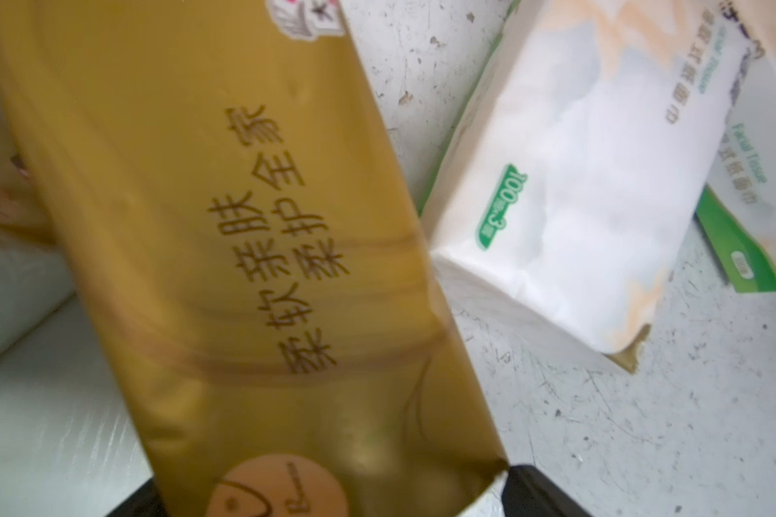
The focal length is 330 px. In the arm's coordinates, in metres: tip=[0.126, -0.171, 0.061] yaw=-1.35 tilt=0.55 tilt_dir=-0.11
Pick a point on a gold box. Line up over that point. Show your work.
Gold box: pixel (236, 257)
Where the gripper would land: (326, 420)
Gap right in the image ≈ -0.029 m
Gap up in the image ≈ 0.057 m
Image right, in the arm's axes = (cos(yaw), sin(yaw)) = (cos(-1.35), sin(-1.35)) = (0.219, -0.976)
Image up, in the arm's axes = (-sin(yaw), cos(yaw)) = (0.976, 0.219)
Move = gap right × image right + gap up × image up = -0.029 × (0.219, -0.976) + 0.057 × (0.976, 0.219) = (0.049, 0.041) m
Target = tip + move = (0.126, -0.171) + (0.049, 0.041) = (0.175, -0.130) m
Distance to move = √(0.049² + 0.041²) = 0.064 m
Lined up before the move (within 0.02 m)? 0.064 ≥ 0.02, so no
